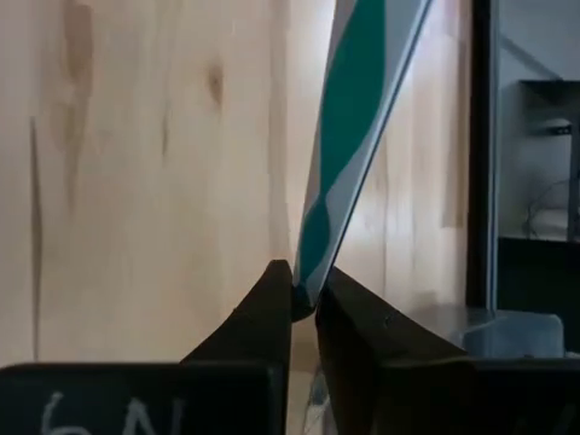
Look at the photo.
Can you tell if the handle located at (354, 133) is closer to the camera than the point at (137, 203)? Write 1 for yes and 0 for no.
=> 1
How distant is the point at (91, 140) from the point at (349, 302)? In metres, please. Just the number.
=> 0.136
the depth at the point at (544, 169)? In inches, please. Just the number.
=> 107.9
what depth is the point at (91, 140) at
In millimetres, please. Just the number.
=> 162
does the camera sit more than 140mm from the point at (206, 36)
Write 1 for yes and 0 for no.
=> 1
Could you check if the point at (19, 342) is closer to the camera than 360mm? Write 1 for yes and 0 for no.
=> 1
